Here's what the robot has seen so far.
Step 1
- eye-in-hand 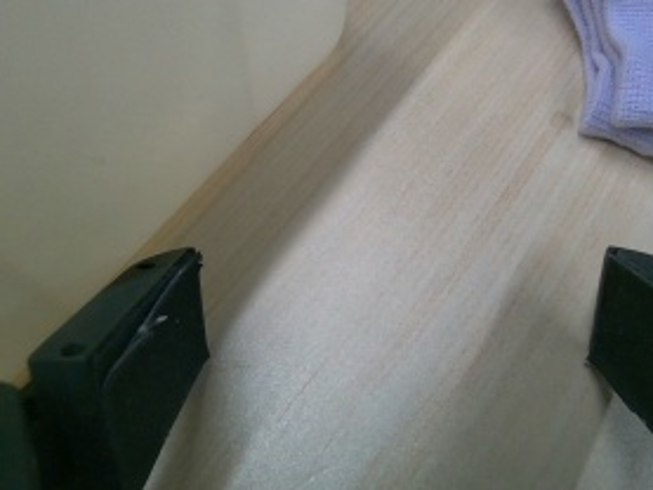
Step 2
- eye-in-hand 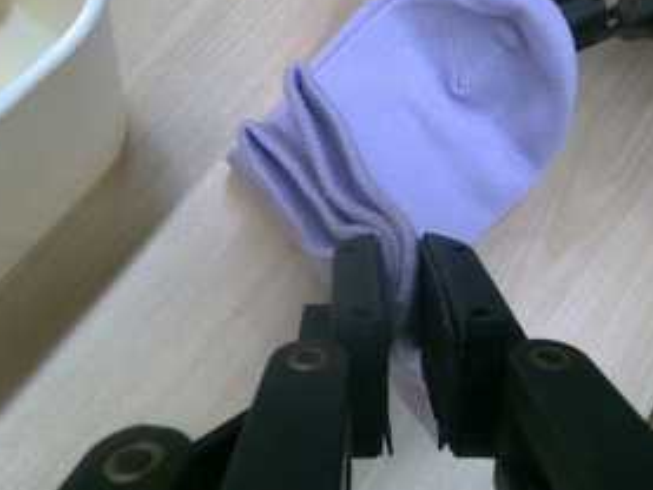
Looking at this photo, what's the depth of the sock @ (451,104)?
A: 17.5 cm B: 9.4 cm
A
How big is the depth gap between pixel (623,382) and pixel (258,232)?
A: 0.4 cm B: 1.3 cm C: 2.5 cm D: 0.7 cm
C
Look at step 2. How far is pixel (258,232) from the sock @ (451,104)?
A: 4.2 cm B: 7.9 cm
B
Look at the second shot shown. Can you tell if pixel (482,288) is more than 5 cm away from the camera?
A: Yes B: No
A
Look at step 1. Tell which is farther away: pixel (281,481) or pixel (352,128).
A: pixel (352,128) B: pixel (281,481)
A
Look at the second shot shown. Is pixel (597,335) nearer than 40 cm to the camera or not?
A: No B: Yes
B
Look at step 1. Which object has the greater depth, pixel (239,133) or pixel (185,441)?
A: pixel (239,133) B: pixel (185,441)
A
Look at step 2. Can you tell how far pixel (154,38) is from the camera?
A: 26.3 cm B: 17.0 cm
B
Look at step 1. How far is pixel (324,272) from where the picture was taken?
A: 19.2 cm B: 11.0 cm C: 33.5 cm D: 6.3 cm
B
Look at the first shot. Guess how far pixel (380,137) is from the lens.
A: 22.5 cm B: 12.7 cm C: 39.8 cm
B
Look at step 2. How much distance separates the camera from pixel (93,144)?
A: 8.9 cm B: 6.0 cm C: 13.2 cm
C
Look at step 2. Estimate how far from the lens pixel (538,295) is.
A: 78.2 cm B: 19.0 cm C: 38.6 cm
B
